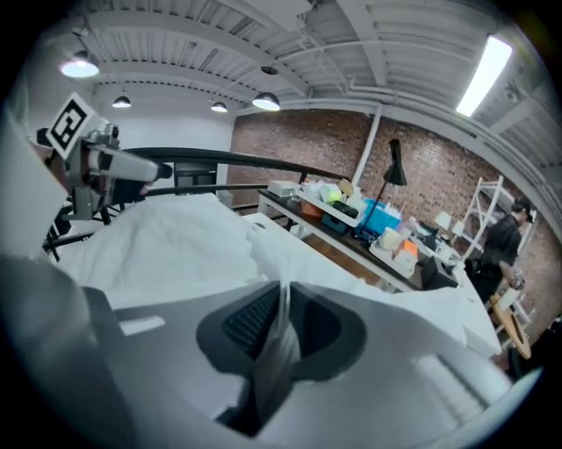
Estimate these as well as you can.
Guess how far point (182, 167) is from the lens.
about 459.8 centimeters

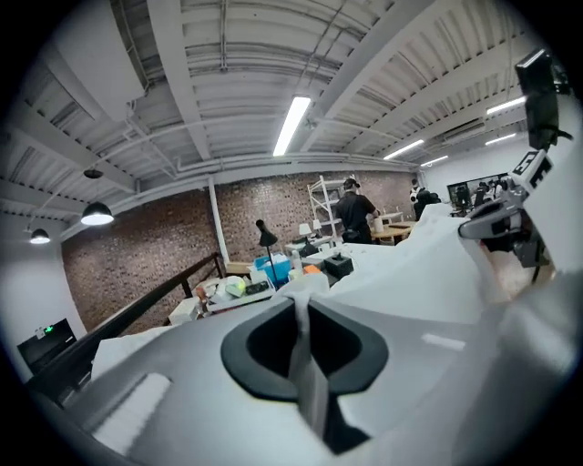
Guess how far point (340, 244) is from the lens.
about 148.6 centimeters

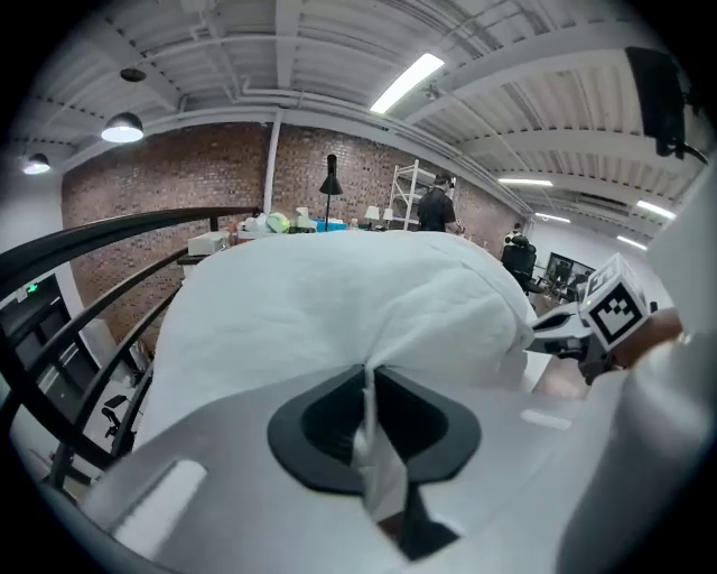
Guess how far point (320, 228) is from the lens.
about 105.8 centimeters

